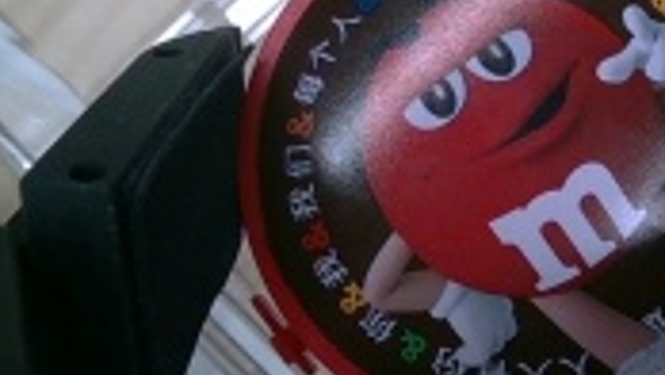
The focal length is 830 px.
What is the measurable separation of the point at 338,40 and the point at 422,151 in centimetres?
1.5

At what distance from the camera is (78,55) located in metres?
0.239

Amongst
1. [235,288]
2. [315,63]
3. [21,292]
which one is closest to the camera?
[21,292]

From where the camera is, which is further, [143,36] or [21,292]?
[143,36]

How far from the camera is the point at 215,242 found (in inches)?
3.66

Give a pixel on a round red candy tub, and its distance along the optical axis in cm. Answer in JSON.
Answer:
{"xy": [514, 166], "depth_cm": 8.7}

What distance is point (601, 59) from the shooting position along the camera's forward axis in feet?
0.280

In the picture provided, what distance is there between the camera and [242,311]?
0.741 ft

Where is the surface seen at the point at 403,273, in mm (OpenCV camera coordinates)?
(8, 9, 89)

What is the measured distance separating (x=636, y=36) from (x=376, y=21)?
2.8cm

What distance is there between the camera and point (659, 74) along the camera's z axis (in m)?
0.085

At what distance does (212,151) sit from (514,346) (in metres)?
0.038

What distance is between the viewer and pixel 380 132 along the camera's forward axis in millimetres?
90

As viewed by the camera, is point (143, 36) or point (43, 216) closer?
point (43, 216)

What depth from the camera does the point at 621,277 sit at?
8.5 cm

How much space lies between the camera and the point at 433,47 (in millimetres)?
88

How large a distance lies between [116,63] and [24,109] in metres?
0.027

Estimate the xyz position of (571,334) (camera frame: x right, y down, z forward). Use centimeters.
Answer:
(2.5, 1.5, 8.6)
